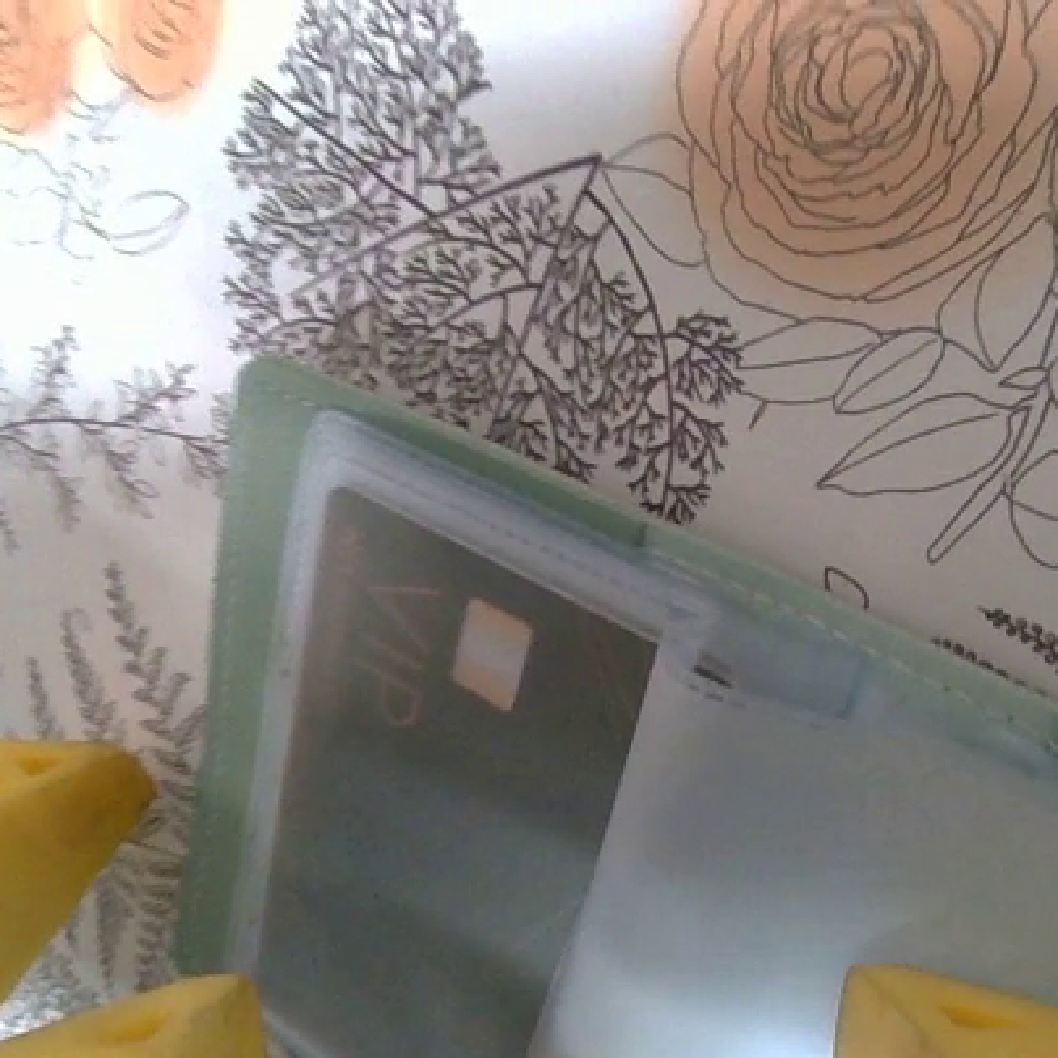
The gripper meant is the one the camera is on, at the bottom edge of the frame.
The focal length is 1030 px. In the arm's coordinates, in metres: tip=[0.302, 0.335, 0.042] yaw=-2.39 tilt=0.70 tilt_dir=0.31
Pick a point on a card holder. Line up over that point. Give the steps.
Card holder: at (569, 797)
Going straight down, the gripper lands at: (678, 926)
Gap right in the image ~ -0.015 m
Gap up in the image ~ 0.012 m
Image right, in the arm's axes = (cos(yaw), sin(yaw)) = (cos(-2.39), sin(-2.39)) = (-0.731, -0.683)
Image up, in the arm's axes = (-sin(yaw), cos(yaw)) = (0.683, -0.731)
Move = gap right * image right + gap up * image up = -0.015 * (-0.731, -0.683) + 0.012 * (0.683, -0.731) = (0.019, 0.001) m
Target = tip + move = (0.302, 0.335) + (0.019, 0.001) = (0.321, 0.336) m
Distance to move = sqrt(0.019**2 + 0.001**2) = 0.019 m
Lined up already (within 0.02 m)? 0.019 < 0.02, so yes
